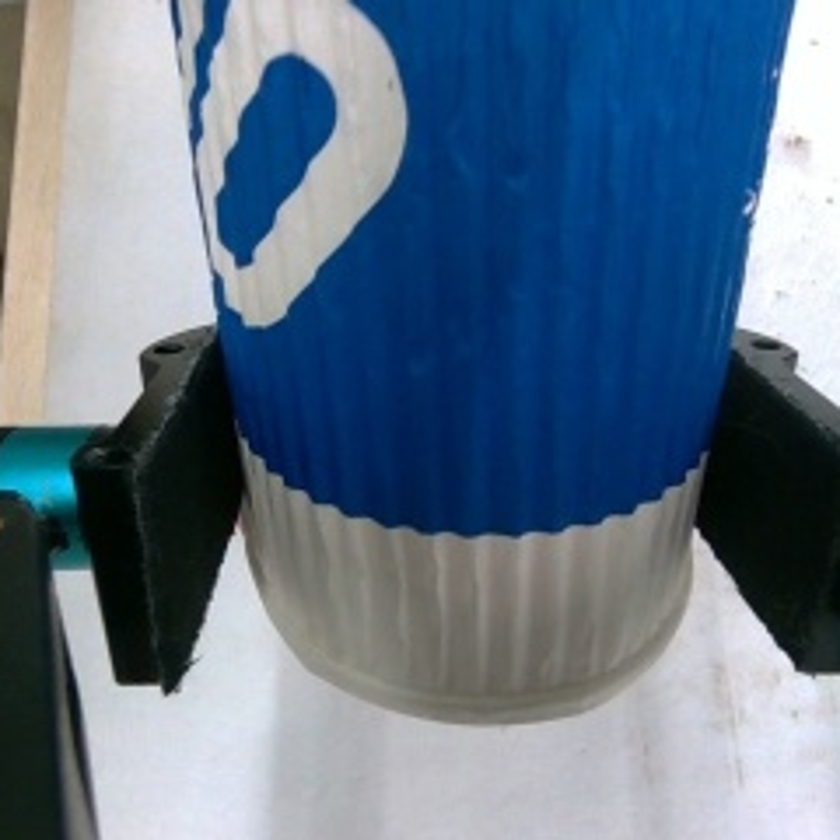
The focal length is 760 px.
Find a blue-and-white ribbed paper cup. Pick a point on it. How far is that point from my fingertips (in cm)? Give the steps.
Where the fingertips would meet: at (458, 463), depth ~ 11.2 cm
Blue-and-white ribbed paper cup: at (477, 162), depth ~ 6.4 cm
Forward = object depth - fingertip depth = 6.4 - 11.2 = -4.8 cm
Right of the fingertips ~ -0.2 cm
Down from the fingertips ~ -2.8 cm
Straight-line distance = sqrt(forward**2 + right**2 + down**2) = sqrt((-4.8)**2 + (-0.2)**2 + (-2.8)**2) = 5.6 cm
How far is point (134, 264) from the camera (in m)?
0.194
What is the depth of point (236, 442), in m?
0.102
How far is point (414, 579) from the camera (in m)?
0.084
